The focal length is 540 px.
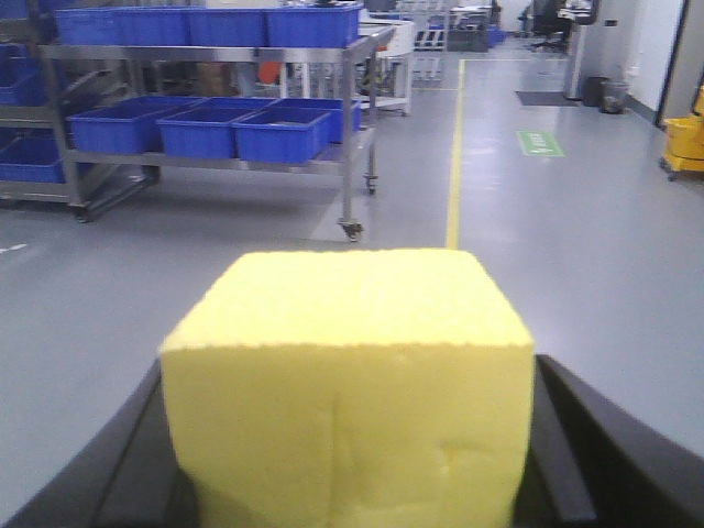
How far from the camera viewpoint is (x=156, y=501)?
2.89 inches

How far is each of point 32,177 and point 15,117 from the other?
0.314 m

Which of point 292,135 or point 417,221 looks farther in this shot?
point 417,221

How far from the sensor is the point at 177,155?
2.472 m

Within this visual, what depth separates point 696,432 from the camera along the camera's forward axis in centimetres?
144.2

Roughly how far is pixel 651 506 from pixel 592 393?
0.135 ft

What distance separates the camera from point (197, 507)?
84mm

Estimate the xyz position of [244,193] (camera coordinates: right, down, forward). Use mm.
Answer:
(-622, -304, 3166)

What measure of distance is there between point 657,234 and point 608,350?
1.079m

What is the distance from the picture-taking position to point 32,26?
7.964 feet

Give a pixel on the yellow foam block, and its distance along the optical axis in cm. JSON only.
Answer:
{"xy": [351, 363], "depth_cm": 7.6}

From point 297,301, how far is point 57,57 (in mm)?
2831

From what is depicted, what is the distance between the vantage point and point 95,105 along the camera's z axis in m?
2.972

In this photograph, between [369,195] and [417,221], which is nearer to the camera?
[417,221]

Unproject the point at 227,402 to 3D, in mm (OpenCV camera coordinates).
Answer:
(-18, 22, 78)

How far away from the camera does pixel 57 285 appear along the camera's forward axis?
7.283ft

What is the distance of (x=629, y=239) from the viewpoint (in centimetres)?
253.2

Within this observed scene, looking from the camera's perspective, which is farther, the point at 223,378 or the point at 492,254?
the point at 492,254
